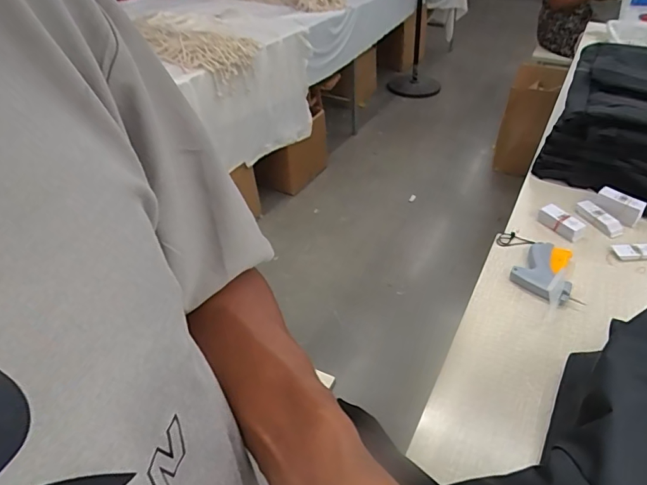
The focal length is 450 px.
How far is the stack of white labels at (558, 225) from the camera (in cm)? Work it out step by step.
Edges: (540, 208), (582, 235)
Actual size ≈ 9.3 cm
Apparent size = √((582 − 540)² + (235 − 208)²) = 50 px
Distance = focal length × actual size / apparent size = 450 × 9.3 / 50 = 83.7 cm
